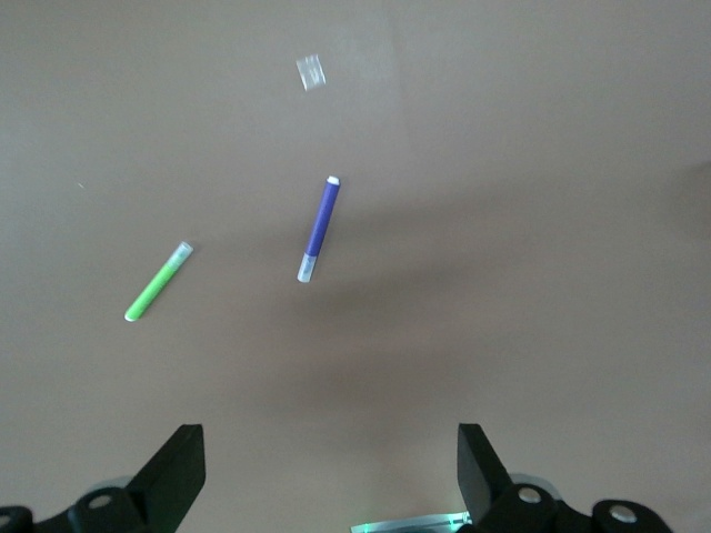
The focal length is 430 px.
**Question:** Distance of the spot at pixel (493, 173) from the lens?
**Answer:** 0.498m.

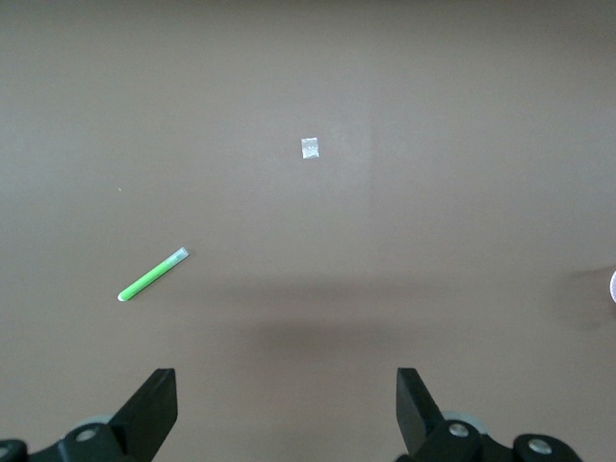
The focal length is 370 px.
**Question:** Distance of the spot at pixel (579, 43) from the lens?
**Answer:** 0.536m.

